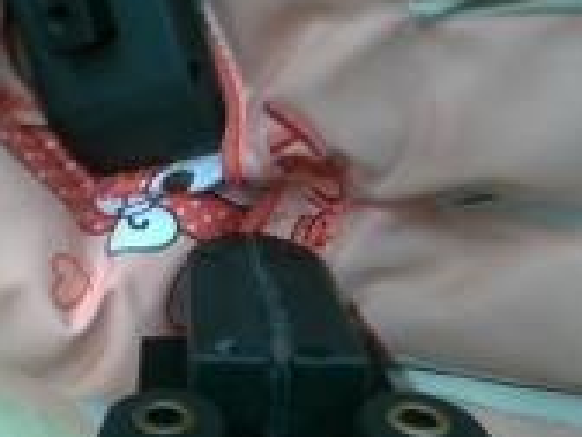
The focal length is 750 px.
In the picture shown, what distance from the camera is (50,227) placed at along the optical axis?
3.66 inches

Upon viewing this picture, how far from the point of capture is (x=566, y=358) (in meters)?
0.092

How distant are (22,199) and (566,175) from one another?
0.206 feet

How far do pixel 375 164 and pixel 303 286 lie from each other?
0.016 meters

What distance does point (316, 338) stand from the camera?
7.9cm

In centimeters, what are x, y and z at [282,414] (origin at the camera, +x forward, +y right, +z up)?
(7.6, -0.1, -2.0)

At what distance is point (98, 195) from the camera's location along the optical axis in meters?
0.095

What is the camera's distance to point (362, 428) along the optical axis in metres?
0.070

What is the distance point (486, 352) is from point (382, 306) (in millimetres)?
13

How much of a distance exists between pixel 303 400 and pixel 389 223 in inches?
1.14

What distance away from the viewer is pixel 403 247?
97 millimetres

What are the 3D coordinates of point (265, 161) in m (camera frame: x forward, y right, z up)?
(0.090, -0.003, 0.007)

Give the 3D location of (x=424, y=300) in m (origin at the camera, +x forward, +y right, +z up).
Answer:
(0.095, 0.016, -0.010)

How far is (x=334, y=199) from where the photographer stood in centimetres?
9.6

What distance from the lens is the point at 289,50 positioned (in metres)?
0.086

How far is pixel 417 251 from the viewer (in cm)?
9.6
